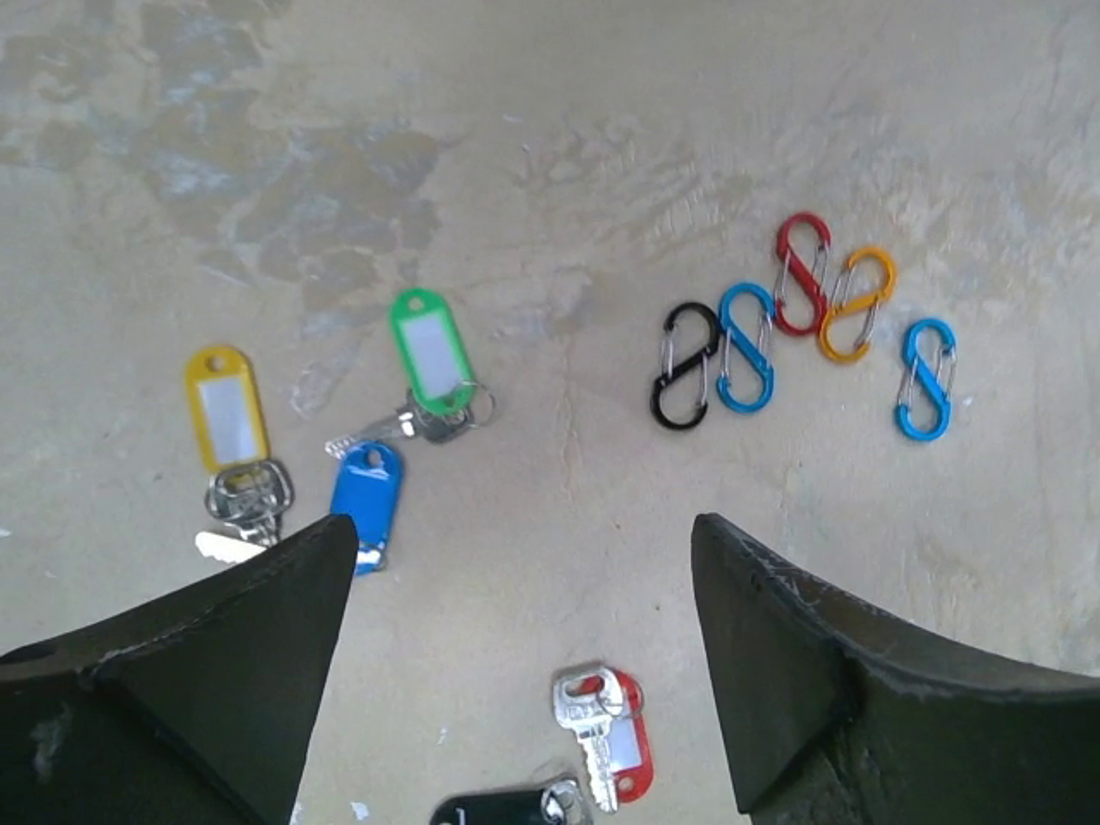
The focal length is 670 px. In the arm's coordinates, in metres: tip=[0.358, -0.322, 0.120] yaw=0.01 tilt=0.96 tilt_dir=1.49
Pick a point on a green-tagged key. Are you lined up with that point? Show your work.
Green-tagged key: pixel (430, 342)
Spot straight below the gripper: (498, 518)
Gap right in the image ≈ -0.025 m
Gap up in the image ≈ 0.064 m
Image right, in the arm's axes = (cos(yaw), sin(yaw)) = (cos(0.01), sin(0.01)) = (1.000, 0.010)
Image up, in the arm's axes = (-sin(yaw), cos(yaw)) = (-0.010, 1.000)
Move = gap right · image right + gap up · image up = -0.025 · (1.000, 0.010) + 0.064 · (-0.010, 1.000) = (-0.026, 0.064) m
Target = tip + move = (0.358, -0.322) + (-0.026, 0.064) = (0.332, -0.258) m
Length of the move = √((-0.026)² + 0.064²) = 0.069 m
Lined up (within 0.02 m)? 0.069 ≥ 0.02, so no
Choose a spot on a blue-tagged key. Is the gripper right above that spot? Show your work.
Blue-tagged key: pixel (368, 480)
Spot straight below the gripper: (498, 518)
Gap right in the image ≈ -0.047 m
Gap up in the image ≈ 0.013 m
Image right, in the arm's axes = (cos(yaw), sin(yaw)) = (cos(0.01), sin(0.01)) = (1.000, 0.010)
Image up, in the arm's axes = (-sin(yaw), cos(yaw)) = (-0.010, 1.000)
Move = gap right · image right + gap up · image up = -0.047 · (1.000, 0.010) + 0.013 · (-0.010, 1.000) = (-0.047, 0.013) m
Target = tip + move = (0.358, -0.322) + (-0.047, 0.013) = (0.311, -0.309) m
Length of the move = √((-0.047)² + 0.013²) = 0.049 m
Lined up (within 0.02 m)? 0.049 ≥ 0.02, so no
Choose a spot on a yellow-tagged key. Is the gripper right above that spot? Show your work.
Yellow-tagged key: pixel (224, 396)
Spot straight below the gripper: (498, 518)
Gap right in the image ≈ -0.098 m
Gap up in the image ≈ 0.043 m
Image right, in the arm's axes = (cos(yaw), sin(yaw)) = (cos(0.01), sin(0.01)) = (1.000, 0.010)
Image up, in the arm's axes = (-sin(yaw), cos(yaw)) = (-0.010, 1.000)
Move = gap right · image right + gap up · image up = -0.098 · (1.000, 0.010) + 0.043 · (-0.010, 1.000) = (-0.098, 0.042) m
Target = tip + move = (0.358, -0.322) + (-0.098, 0.042) = (0.260, -0.280) m
Length of the move = √((-0.098)² + 0.042²) = 0.107 m
Lined up (within 0.02 m)? 0.107 ≥ 0.02, so no
